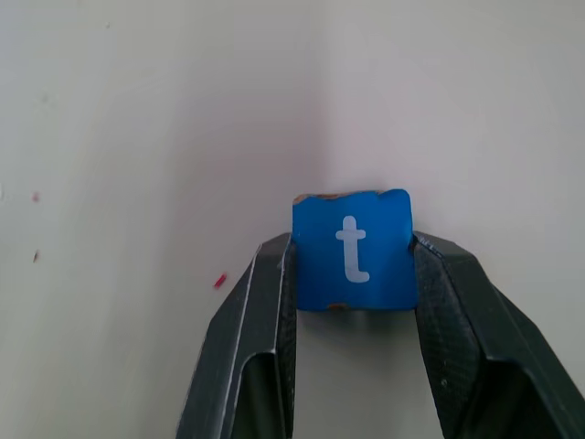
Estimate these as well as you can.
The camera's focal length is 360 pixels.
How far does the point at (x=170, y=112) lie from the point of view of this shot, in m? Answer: 0.123 m
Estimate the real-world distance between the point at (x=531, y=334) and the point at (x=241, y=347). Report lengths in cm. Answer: 5.0 cm
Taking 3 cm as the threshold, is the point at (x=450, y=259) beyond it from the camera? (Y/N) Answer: Y
